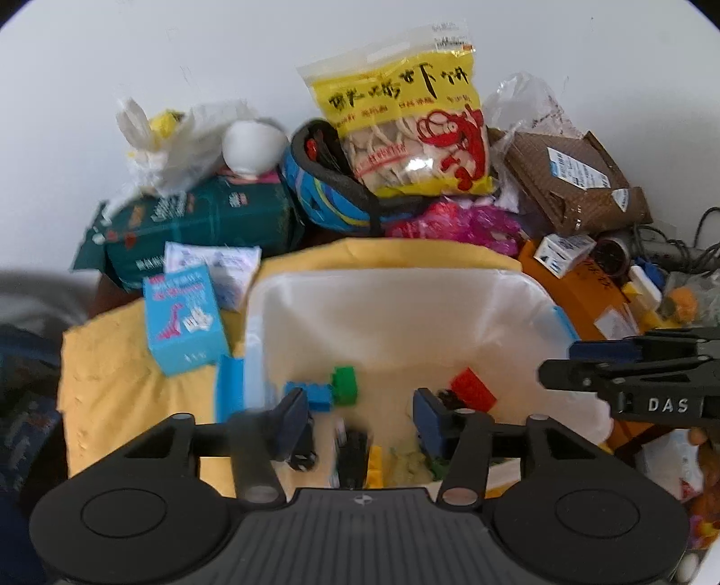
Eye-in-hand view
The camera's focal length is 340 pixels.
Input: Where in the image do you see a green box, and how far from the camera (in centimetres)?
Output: column 197, row 221, 36.1 centimeters
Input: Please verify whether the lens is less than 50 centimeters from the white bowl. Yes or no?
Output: Yes
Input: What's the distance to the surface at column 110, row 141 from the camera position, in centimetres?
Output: 36.8 centimeters
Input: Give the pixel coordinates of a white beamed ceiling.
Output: Not in the image
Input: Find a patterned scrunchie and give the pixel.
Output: Not found
